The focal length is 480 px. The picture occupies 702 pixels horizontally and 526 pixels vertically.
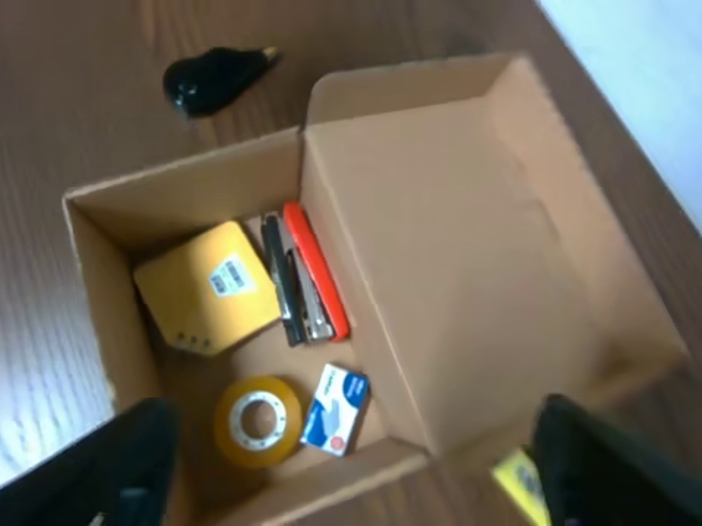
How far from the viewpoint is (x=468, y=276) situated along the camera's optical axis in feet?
0.88

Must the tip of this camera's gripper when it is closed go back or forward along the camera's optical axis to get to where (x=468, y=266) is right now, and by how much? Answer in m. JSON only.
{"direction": "forward", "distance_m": 0.174}

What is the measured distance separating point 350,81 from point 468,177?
93 mm

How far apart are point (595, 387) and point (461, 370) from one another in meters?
0.07

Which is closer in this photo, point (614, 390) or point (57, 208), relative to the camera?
point (614, 390)

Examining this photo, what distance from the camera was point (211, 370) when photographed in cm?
32.2

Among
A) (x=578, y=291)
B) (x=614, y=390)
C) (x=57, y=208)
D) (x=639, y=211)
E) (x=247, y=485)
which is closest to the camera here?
(x=614, y=390)

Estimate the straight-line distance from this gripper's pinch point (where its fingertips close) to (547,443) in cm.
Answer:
3.8

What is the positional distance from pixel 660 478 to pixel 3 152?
43.4 centimetres

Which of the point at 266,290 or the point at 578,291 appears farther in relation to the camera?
the point at 266,290

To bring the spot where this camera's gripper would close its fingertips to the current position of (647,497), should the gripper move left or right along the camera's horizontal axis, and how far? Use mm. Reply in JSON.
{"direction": "right", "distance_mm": 39}

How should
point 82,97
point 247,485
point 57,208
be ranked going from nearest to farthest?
point 247,485, point 57,208, point 82,97

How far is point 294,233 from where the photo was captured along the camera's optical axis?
13.17 inches

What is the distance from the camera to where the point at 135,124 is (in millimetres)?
371

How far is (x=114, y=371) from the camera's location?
9.25 inches

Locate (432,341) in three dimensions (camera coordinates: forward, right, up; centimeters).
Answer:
(25.0, 4.3, -4.1)

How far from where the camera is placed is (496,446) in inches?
9.25

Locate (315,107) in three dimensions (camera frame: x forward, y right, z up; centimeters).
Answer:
(26.4, -2.0, 8.7)

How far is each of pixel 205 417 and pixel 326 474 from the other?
9.4cm

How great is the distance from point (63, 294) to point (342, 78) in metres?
0.24

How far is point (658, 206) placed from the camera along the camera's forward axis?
0.40 metres

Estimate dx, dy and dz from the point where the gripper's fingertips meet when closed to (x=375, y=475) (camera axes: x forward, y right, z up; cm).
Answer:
(12.9, 1.2, -6.6)

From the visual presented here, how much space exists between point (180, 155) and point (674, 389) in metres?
0.42

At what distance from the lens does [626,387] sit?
23.8 cm

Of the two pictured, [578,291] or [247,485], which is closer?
[578,291]

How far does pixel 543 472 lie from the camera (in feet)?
0.30

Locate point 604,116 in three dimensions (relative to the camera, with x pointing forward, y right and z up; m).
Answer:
(0.423, 0.228, 0.132)
